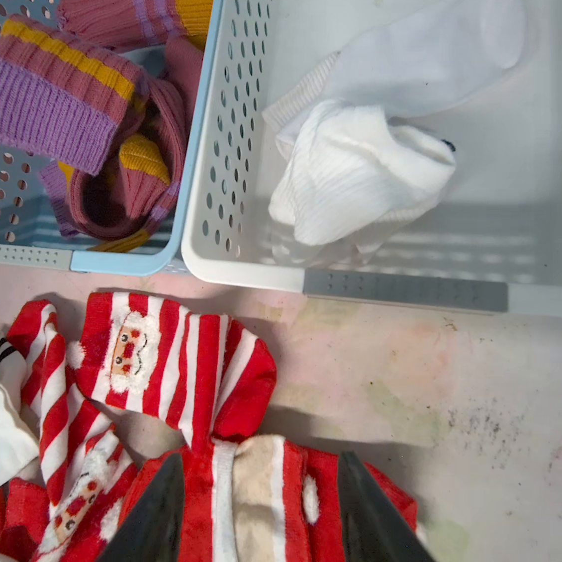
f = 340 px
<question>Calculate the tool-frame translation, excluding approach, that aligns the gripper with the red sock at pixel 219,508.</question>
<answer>To center the red sock at pixel 219,508 on the tool axis, the gripper moves 2.0 cm to the left and 11.7 cm down.</answer>
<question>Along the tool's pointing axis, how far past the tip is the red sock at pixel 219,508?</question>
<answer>The fingertips would draw even with the red sock at pixel 219,508 after a forward move of 5.8 cm.</answer>
